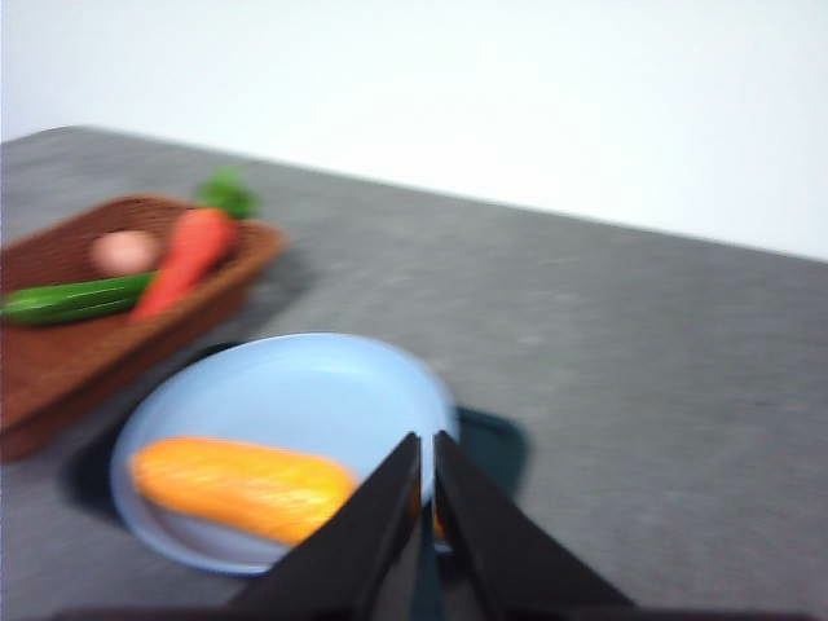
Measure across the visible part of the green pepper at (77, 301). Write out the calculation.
Physical size ≈ 2.9 cm
Edges: (75, 283), (80, 318)
Size in the image = √((80 − 75)² + (318 − 283)²) = 35 px
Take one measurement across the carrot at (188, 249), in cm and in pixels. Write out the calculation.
Physical size ≈ 11.0 cm
Edges: (136, 305), (224, 212)
Size in the image = √((224 − 136)² + (305 − 212)²) = 128 px
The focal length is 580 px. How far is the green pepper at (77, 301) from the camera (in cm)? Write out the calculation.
Distance = focal length × physical size ÷ size in the image = 580 × 2.9 ÷ 35 = 48.1 cm
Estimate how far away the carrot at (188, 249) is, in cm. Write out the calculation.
Distance = focal length × physical size ÷ size in the image = 580 × 11.0 ÷ 128 = 49.8 cm
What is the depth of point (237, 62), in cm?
78.0
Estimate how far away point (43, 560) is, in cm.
32.1
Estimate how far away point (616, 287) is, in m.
0.594
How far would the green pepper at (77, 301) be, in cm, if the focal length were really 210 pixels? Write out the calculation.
Distance = focal length × physical size ÷ size in the image = 210 × 2.9 ÷ 35 = 17.4 cm
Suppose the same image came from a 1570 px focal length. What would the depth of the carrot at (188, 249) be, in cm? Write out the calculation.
Distance = focal length × physical size ÷ size in the image = 1570 × 11.0 ÷ 128 = 134.9 cm
